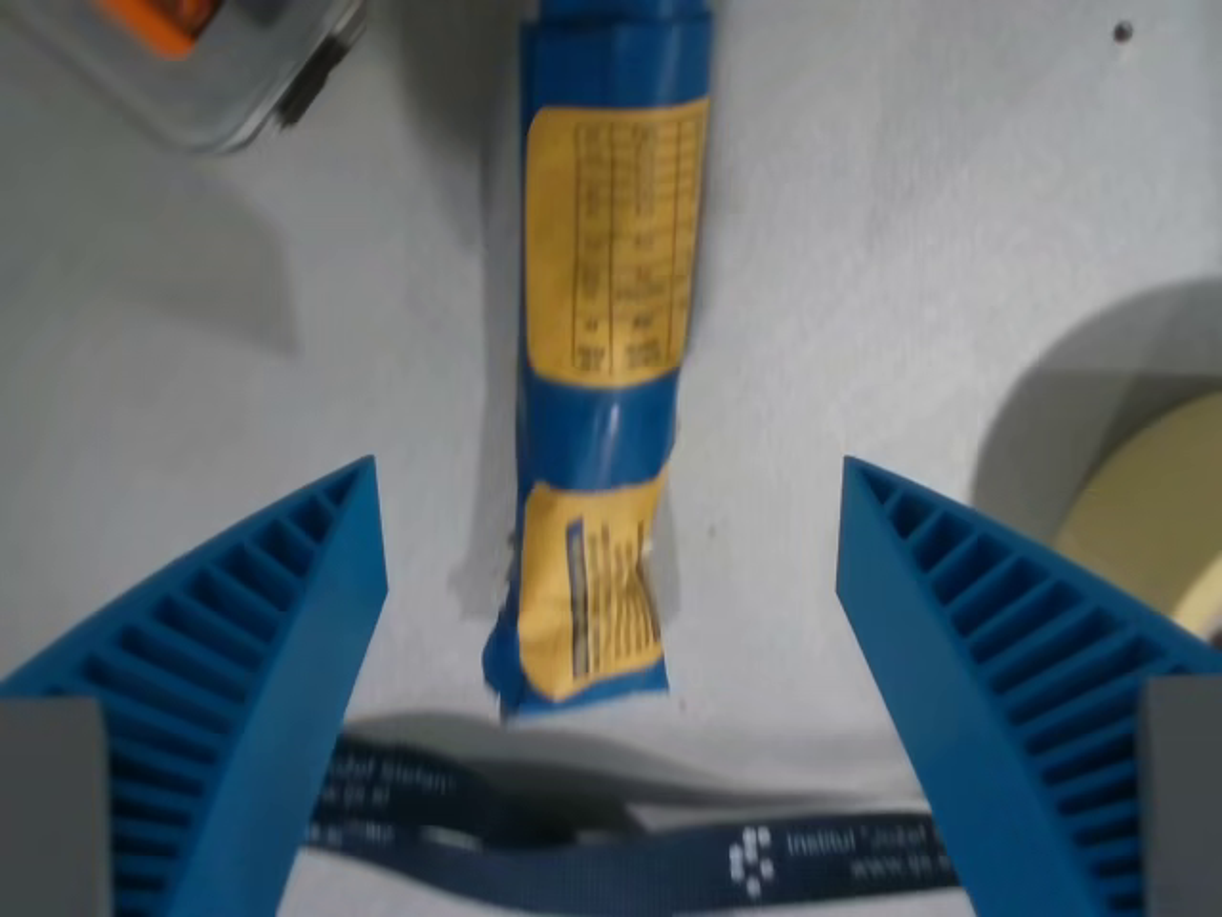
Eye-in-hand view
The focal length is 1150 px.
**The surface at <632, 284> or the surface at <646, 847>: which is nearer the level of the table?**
the surface at <646, 847>

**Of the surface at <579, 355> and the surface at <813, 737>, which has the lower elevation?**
the surface at <813, 737>

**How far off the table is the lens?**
23.8 cm

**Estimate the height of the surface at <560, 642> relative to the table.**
3.0 cm

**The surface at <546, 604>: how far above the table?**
3.1 cm

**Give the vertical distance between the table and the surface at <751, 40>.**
0.0 cm

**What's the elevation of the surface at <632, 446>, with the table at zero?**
3.4 cm

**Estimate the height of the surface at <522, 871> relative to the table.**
2.0 cm

